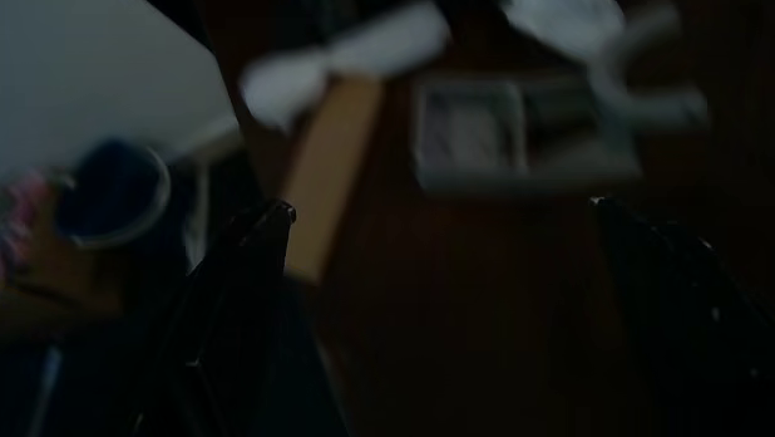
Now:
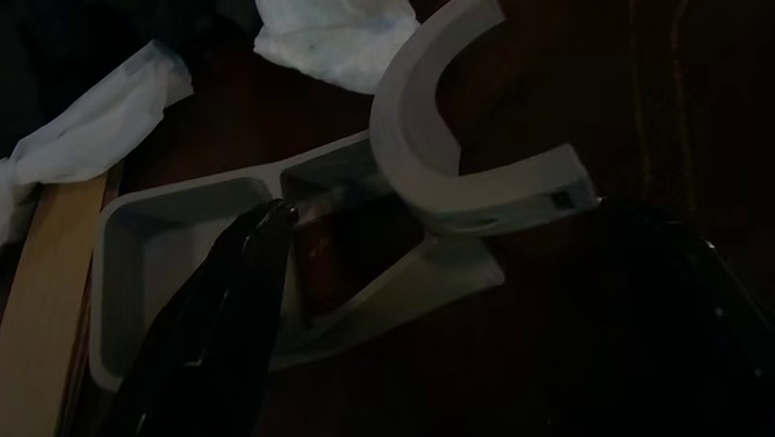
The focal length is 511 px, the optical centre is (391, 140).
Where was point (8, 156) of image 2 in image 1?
[327, 49]
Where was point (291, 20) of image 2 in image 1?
[540, 5]
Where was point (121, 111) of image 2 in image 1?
[409, 37]
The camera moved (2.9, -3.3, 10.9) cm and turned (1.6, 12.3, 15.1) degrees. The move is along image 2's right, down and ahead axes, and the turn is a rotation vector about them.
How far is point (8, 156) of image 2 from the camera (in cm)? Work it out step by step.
Same point in image 1: (327, 49)
Lens distortion: small
Corrected for the turn = (327, 49) rotated by (-1.6, -12.3, -15.1) degrees = (191, 95)
Disparity in x = 191 - 8 = 183 px
Pixels from centre = 191 - 391 = -200 px
Depth = (focal length · move right - pixels from centre · move ahead) / disparity = (511 · 2.9 - (-200) · 10.9) / 183 = (1481.9 - (-2180)) / 183 = 3661.9 / 183 = 20.0 cm
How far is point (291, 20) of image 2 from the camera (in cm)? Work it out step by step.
Same point in image 1: (540, 5)
Lens distortion: small
Corrected for the turn = (540, 5) rotated by (-1.6, -12.3, -15.1) degrees = (390, 5)
Disparity in x = 390 - 291 = 99 px
Pixels from centre = 390 - 391 = -1 px
Depth = (focal length · move right - pixels from centre · move ahead) / disparity = (511 · 2.9 - (-1) · 10.9) / 99 = (1481.9 - (-10.9)) / 99 = 1492.8 / 99 = 15.1 cm
